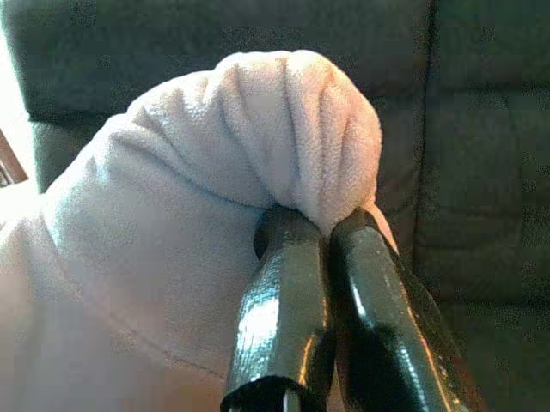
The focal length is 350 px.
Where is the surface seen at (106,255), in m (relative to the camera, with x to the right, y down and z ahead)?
(-0.048, 0.015, 0.097)

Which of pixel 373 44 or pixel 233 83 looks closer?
pixel 233 83

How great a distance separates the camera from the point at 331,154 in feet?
0.271

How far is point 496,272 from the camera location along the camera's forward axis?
51.3 centimetres

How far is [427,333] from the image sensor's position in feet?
0.181

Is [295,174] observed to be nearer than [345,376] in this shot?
No

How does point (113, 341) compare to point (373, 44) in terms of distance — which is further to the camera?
point (373, 44)

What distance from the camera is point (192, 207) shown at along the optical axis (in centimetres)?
9.8

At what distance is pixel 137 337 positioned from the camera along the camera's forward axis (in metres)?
0.094

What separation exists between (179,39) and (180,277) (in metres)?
0.460

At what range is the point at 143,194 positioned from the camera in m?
0.097

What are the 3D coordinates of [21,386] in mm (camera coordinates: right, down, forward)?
(-70, 51, 95)

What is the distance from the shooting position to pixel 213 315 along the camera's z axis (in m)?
0.097

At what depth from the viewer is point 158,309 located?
9.6 centimetres

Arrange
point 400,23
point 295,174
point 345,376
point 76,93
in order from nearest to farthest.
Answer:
point 345,376, point 295,174, point 400,23, point 76,93

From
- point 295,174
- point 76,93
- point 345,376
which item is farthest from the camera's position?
point 76,93

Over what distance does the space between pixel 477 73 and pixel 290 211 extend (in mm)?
499

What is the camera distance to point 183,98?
9.2cm

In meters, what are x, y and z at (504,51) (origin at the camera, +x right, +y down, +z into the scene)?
(0.298, -0.195, 0.448)

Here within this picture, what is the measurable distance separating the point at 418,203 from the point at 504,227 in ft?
0.397

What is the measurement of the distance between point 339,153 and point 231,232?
0.038 meters

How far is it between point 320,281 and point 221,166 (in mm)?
44
